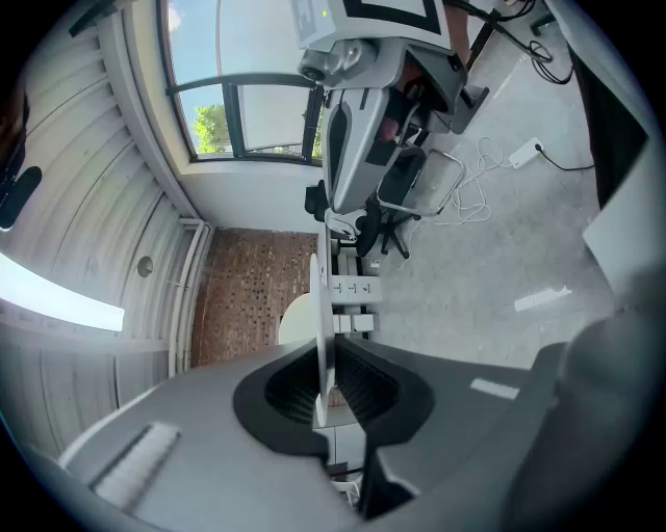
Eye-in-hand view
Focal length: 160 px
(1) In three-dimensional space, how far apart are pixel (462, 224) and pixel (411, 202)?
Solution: A straight line from pixel (462, 224) to pixel (411, 202) would be 0.68m long.
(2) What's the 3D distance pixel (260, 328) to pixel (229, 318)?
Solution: In the real scene, pixel (260, 328) and pixel (229, 318) are separated by 0.46m, point to point.
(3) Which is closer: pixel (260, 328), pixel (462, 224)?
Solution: Between pixel (260, 328) and pixel (462, 224), the one more in the foreground is pixel (462, 224).
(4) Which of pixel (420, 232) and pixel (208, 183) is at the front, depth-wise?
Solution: When pixel (420, 232) and pixel (208, 183) are compared by distance to the camera, the closer is pixel (420, 232).
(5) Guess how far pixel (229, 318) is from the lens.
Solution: From the lens, pixel (229, 318) is about 1.85m away.
